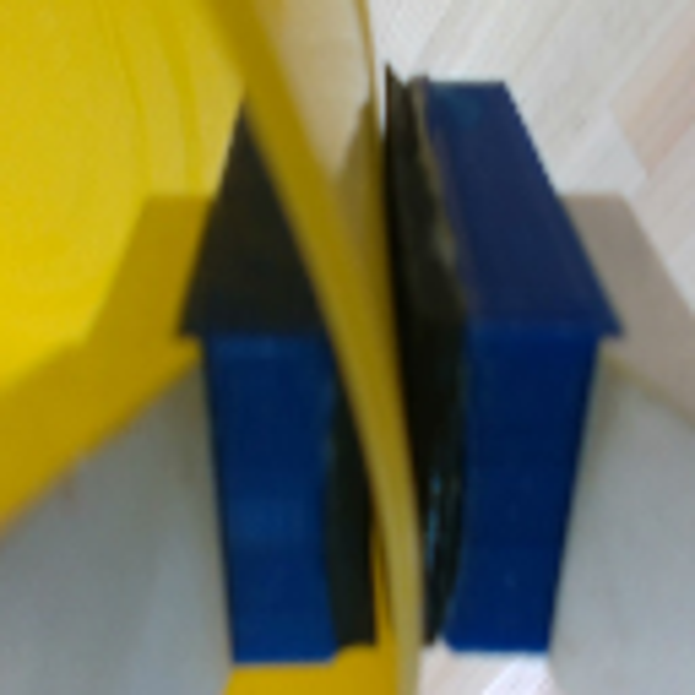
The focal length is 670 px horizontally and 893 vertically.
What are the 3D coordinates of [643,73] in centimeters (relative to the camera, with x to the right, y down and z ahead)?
(11.7, -8.1, 26.9)

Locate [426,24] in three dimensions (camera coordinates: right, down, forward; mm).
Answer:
(30, -93, 260)

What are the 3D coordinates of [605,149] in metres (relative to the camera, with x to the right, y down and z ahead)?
(0.107, -0.061, 0.282)

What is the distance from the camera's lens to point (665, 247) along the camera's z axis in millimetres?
302

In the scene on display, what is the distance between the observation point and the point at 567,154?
0.282 meters

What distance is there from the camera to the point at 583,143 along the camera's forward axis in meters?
0.280

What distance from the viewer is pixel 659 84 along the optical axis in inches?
10.68

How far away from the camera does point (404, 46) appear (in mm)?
262

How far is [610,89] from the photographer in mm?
271

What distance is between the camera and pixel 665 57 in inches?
10.50

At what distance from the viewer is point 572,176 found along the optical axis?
28.6 centimetres

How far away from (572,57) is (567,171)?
36mm

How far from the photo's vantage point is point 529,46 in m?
0.263
